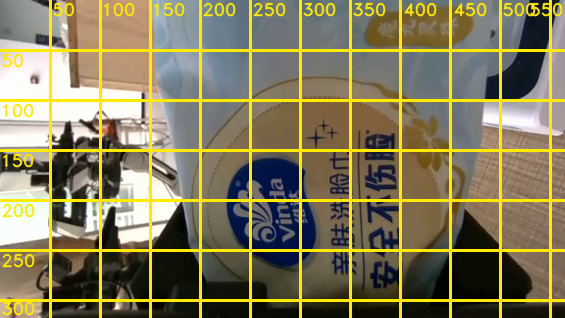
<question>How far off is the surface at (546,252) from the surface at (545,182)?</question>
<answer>1.8 inches</answer>
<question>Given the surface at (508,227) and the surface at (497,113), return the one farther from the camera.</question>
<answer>the surface at (508,227)</answer>
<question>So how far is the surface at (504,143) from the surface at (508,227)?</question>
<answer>2.3 inches</answer>
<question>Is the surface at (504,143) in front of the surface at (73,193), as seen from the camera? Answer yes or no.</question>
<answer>yes</answer>
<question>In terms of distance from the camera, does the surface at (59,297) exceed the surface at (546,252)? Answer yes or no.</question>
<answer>yes</answer>
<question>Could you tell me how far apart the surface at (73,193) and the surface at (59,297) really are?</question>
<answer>36.8 inches</answer>
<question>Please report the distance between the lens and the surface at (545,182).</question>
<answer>7.2 inches</answer>
